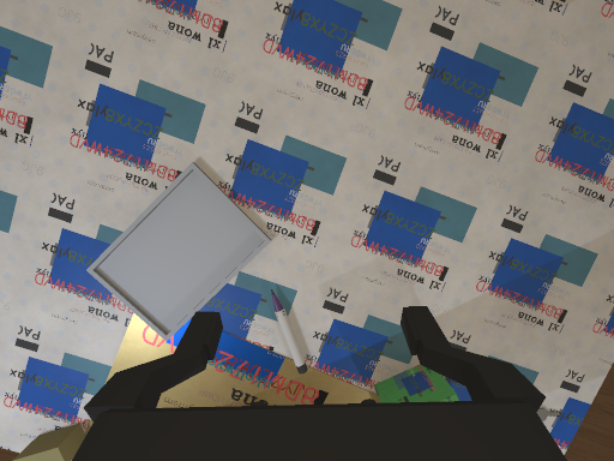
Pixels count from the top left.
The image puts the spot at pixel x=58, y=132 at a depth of 16.0 in.
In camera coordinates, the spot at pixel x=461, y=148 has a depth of 16.8 in.
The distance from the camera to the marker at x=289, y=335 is 17.4 in.
